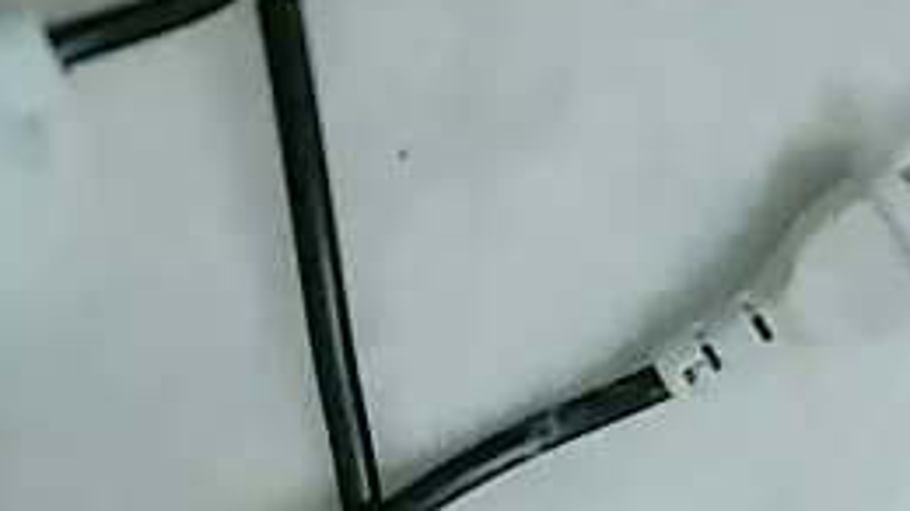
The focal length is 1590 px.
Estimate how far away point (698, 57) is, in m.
0.196
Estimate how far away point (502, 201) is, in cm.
19.7
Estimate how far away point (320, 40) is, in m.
0.189
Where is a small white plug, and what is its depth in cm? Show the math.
Location: (883, 253)
Edges: (812, 203), (881, 333)
Apparent size = √((881 - 812)² + (333 - 203)²) = 147 px
True size ≈ 2.0 cm
Depth = focal length · true size / apparent size = 1590 · 2.0 / 147 = 21.6 cm
